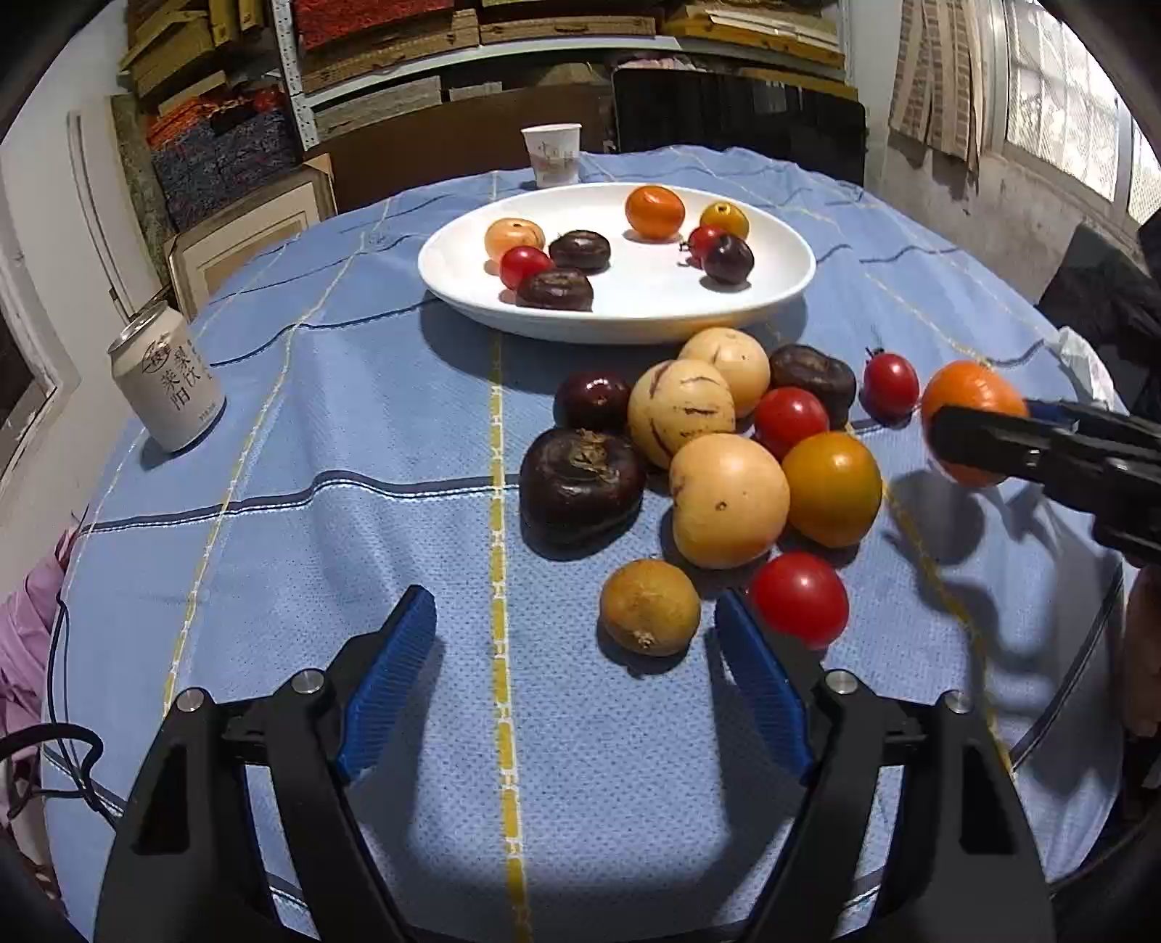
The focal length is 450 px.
Prompt: Viewed upside down, would the brown-yellow round fruit at (651, 607) look lower in the photo than the paper cup at (554, 145)?
Options: yes | no
Response: no

Prompt: Reading the image line by line, starting at the top like a page of text, which of the paper cup at (554, 145) or the dark chestnut at (582, 482) comes later?
Options: the paper cup | the dark chestnut
Response: the dark chestnut

